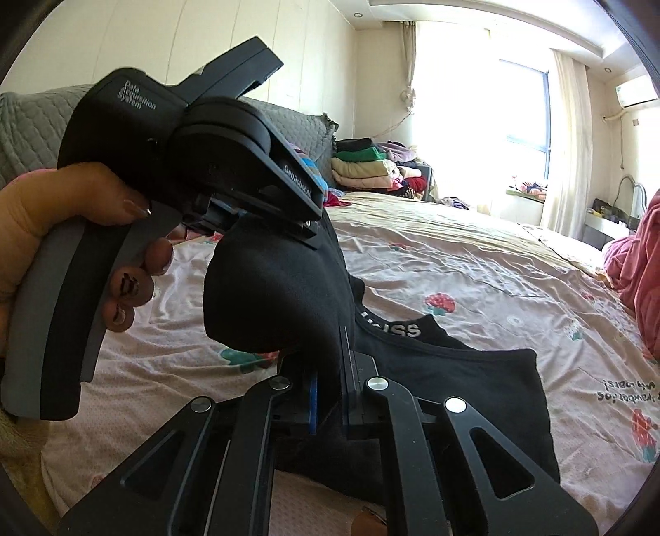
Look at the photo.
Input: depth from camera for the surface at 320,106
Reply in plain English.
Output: Depth: 1.918 m.
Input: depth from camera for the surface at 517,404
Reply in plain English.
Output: Depth: 0.178 m.
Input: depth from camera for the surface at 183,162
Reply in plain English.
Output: Depth: 0.070 m.
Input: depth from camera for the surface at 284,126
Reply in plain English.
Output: Depth: 1.295 m.
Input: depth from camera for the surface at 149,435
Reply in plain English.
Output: Depth: 0.139 m.
